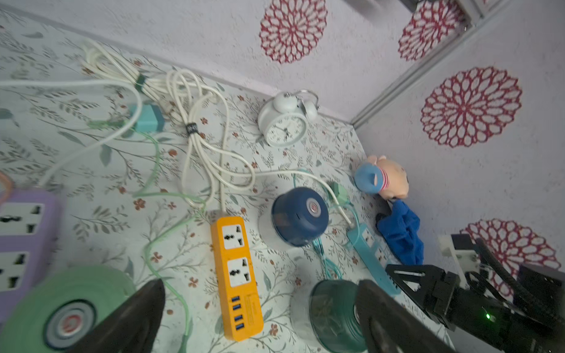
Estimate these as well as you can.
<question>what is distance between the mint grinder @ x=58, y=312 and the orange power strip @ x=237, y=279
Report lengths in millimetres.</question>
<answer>about 191 mm</answer>
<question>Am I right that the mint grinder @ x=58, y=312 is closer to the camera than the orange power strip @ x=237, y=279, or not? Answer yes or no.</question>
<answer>yes</answer>
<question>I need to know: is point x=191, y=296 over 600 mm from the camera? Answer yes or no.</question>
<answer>no</answer>
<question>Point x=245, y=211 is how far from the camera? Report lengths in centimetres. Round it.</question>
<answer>about 38 cm</answer>
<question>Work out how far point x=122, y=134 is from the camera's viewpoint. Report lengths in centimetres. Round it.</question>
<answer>about 32 cm</answer>
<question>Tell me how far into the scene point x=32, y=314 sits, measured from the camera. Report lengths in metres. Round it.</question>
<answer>about 0.13 m</answer>
